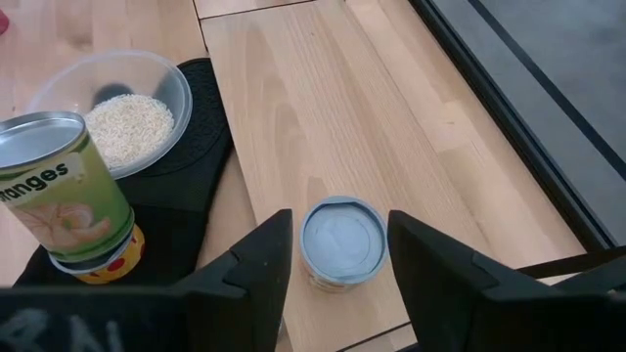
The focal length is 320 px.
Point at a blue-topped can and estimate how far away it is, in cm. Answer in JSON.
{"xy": [341, 240], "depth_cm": 22.8}
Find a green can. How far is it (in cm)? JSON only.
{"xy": [59, 196], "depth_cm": 21.2}
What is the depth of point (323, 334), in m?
0.249
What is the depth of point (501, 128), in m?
0.411
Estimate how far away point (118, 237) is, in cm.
26.3
